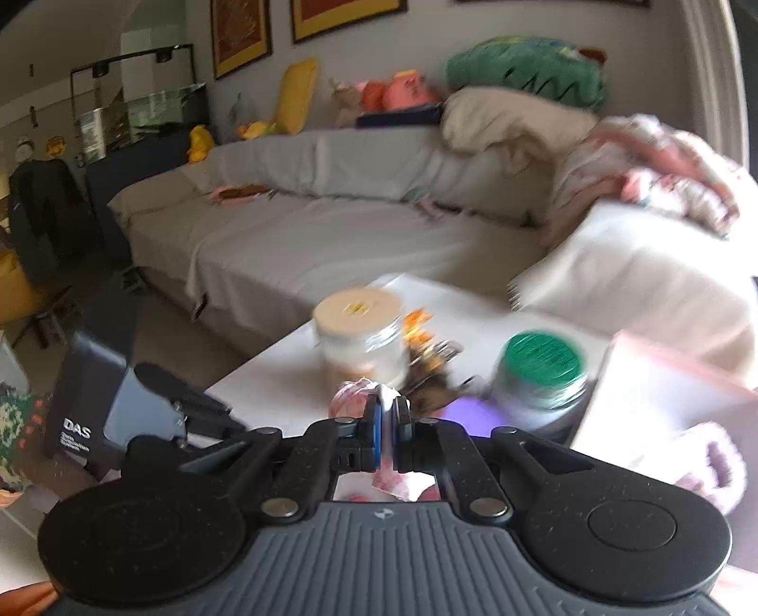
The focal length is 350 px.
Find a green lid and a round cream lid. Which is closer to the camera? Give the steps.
Green lid: pixel (540, 358), depth ≈ 24.5 cm
Round cream lid: pixel (348, 313), depth ≈ 28.1 cm
Comparison: 24.5 < 28.1
Closer to the camera: green lid
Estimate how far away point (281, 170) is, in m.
1.488
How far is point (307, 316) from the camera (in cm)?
72.0
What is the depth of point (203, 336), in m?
1.370
